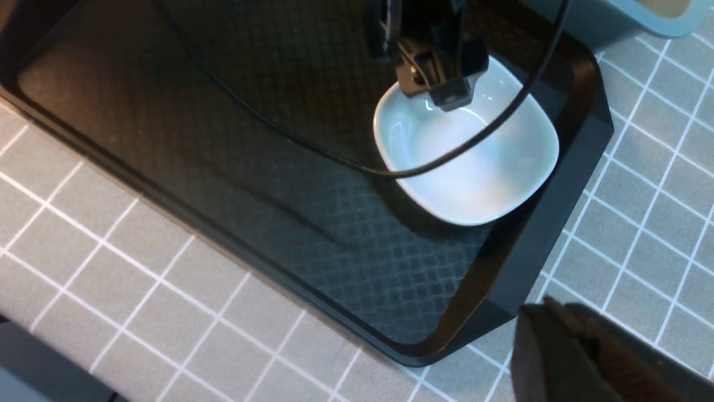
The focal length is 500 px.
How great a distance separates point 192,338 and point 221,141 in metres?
0.14

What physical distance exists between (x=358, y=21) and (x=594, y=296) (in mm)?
290

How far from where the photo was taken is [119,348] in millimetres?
336

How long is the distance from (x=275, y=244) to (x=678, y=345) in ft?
1.05

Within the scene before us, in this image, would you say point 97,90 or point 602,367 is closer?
point 602,367

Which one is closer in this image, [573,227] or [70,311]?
[70,311]

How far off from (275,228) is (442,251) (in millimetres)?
126

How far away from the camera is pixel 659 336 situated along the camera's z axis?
39.6 centimetres

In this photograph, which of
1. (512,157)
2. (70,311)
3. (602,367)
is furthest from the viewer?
(512,157)

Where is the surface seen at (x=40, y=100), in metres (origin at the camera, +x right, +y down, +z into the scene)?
(-0.235, -0.079, 0.365)

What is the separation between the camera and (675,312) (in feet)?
1.32

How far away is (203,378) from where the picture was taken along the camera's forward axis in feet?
1.11

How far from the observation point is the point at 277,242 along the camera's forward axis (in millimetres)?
367

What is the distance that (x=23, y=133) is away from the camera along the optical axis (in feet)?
1.19

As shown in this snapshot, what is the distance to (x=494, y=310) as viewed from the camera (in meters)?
0.35

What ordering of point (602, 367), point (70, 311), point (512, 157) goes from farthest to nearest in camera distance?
point (512, 157), point (70, 311), point (602, 367)

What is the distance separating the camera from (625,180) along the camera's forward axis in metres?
0.43

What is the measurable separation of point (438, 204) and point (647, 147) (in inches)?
8.17

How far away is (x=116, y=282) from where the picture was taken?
346mm

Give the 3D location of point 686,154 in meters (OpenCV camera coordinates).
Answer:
(0.276, -0.048, 0.441)

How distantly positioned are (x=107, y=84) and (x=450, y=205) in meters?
0.27

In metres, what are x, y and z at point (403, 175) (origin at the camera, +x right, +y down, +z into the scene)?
(0.026, -0.025, 0.370)
